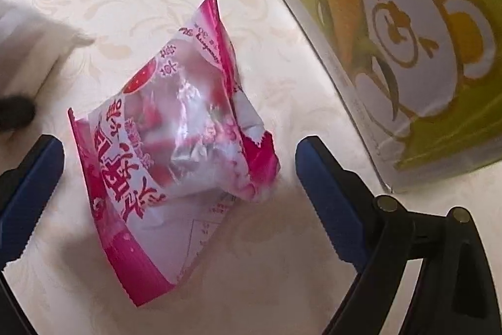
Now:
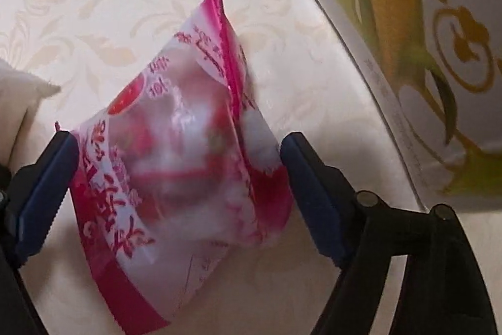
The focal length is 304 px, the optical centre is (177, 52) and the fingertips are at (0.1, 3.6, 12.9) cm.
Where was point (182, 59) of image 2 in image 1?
[186, 47]
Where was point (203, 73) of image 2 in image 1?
[203, 59]
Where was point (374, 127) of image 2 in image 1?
[338, 116]
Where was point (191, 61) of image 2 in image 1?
[193, 49]
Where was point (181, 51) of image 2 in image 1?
[184, 41]
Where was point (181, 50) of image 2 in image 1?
[185, 41]
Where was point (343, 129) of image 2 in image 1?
[311, 117]
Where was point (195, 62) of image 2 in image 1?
[196, 51]
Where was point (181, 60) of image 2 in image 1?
[185, 48]
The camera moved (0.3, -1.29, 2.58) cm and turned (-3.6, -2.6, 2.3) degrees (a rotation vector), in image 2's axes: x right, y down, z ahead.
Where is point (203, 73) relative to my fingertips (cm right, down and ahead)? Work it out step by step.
Match in image 1: (203, 59)
Lens distortion: small
With the camera's turn undone = (203, 59) rotated by (3.6, 2.6, -2.3) degrees = (217, 39)
Disparity in y = 39 - 73 = -34 px
Pixels from centre = 39 - 52 = -13 px
Depth = (focal length · move down - pixels from centre · move ahead) / disparity = (304 · (-1.29) - (-13) · 2.58) / (-34) = (-392.16 - (-33.54)) / (-34) = -358.62 / (-34) = 10.5 cm
Right of the camera = (x - centre x) · depth / focal length = (203 - 177) · 10.5 / 304 = 0.9 cm
Down from the camera = (y - centre y) · depth / focal length = (73 - 52) · 10.5 / 304 = 0.7 cm
Offset = (right, down, depth) - fingertips = (0.9, 0.7, 10.5) - (0.1, 3.6, 12.9) = (0.8, -2.9, -2.4) cm
Between the fingers? no
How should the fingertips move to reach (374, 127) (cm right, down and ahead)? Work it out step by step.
Match in image 1: (338, 116)
Lens distortion: too large to triangulate
Depth ≈ 11.3 cm
Right of the camera ≈ 8.9 cm
Down from the camera ≈ 3.4 cm
Offset = (right, down, depth) - fingertips = (8.9, 3.4, 11.3) - (0.1, 3.6, 12.9) = (8.8, -0.2, -1.6) cm
Between the fingers? no
